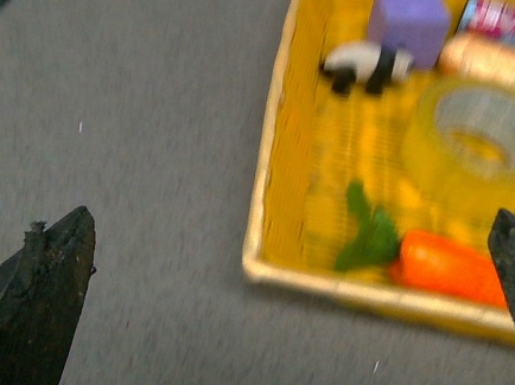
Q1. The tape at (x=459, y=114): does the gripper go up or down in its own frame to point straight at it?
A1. down

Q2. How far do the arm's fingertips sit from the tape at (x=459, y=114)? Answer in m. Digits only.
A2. 0.359

